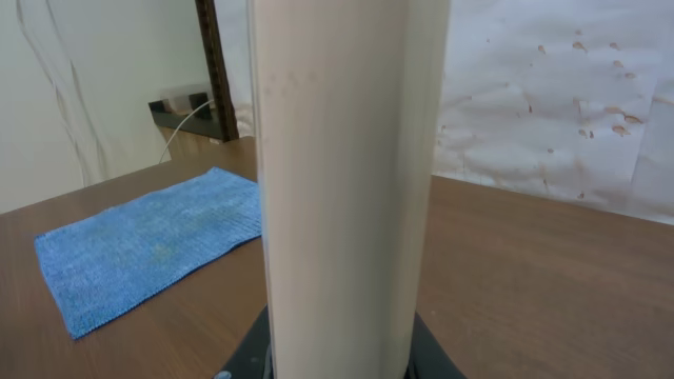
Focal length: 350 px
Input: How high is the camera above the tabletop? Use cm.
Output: It's 22.5 centimetres up.
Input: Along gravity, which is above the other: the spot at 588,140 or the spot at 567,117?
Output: The spot at 567,117 is higher.
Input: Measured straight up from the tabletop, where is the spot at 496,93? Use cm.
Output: It's 12.6 centimetres up.
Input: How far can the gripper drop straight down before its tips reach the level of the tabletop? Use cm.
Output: The drop is 15.5 centimetres.
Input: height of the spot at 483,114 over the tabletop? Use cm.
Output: Its height is 9.8 centimetres.
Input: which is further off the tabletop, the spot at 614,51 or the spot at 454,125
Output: The spot at 614,51 is higher.
